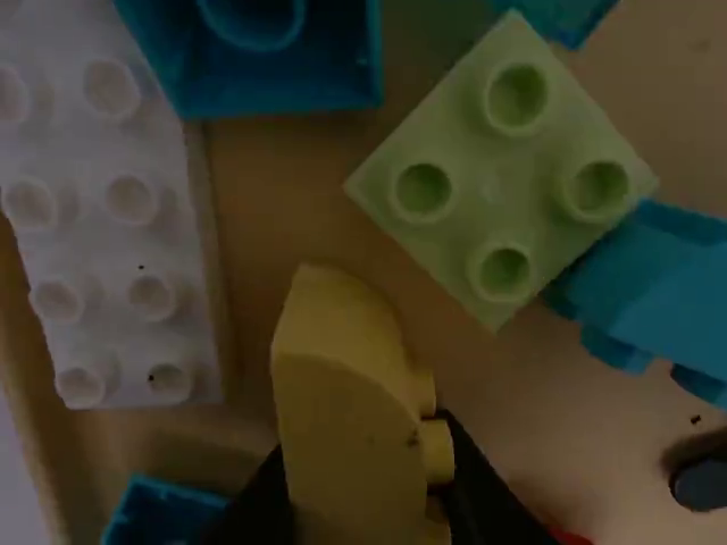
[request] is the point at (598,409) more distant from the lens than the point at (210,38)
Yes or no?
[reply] Yes
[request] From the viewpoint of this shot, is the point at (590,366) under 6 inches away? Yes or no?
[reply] Yes
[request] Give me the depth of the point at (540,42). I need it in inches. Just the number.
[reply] 2.3
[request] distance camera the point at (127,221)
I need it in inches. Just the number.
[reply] 2.9
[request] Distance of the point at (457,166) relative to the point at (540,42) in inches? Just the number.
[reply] 0.7
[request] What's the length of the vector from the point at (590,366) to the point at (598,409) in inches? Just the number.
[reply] 0.5
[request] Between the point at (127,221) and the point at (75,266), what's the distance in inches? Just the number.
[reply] 0.6
